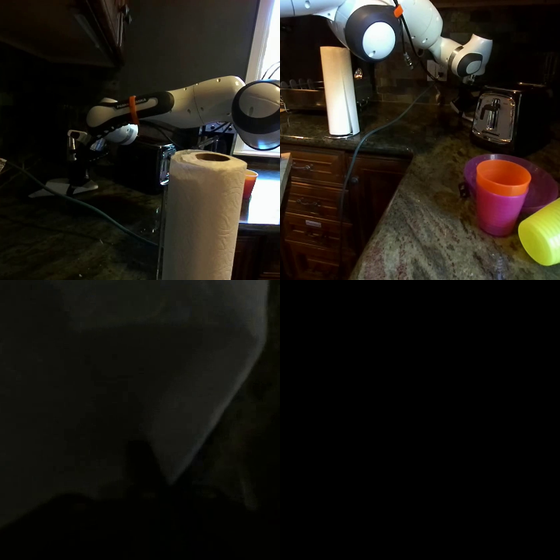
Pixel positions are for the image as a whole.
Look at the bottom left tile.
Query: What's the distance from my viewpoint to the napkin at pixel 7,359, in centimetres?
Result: 14.8 cm
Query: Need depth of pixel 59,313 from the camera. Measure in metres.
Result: 0.138 m
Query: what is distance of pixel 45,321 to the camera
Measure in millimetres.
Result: 140 mm
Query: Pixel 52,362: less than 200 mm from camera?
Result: yep
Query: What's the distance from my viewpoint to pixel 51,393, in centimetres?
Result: 15.7 cm
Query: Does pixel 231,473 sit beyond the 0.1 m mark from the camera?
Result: yep
